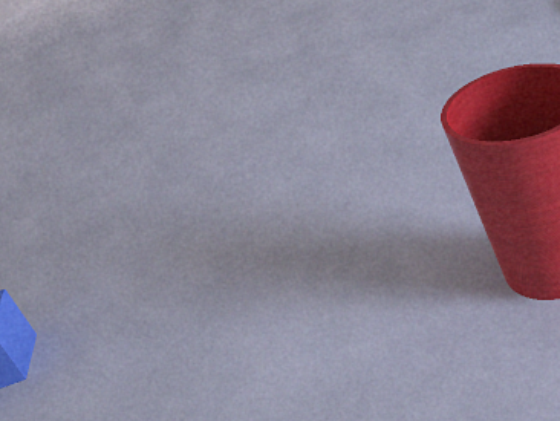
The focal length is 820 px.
Tell me if the point at (311, 339) is farther away than the cup at (533, 175).

yes

In this picture, how far from the camera is the point at (6, 319)?

roughly 519 mm

Range to the point at (499, 92)?

roughly 411 mm

How much distance lies between the point at (6, 319) and the point at (311, 339), point to point?

roughly 197 mm

For the log: distance between the cup at (533, 175) and the point at (524, 216)?

roughly 26 mm

Looking at this photo, would you say the point at (524, 216) is nearer to the camera than the point at (242, 290)?

yes

Let me know the depth of the point at (312, 118).

roughly 667 mm

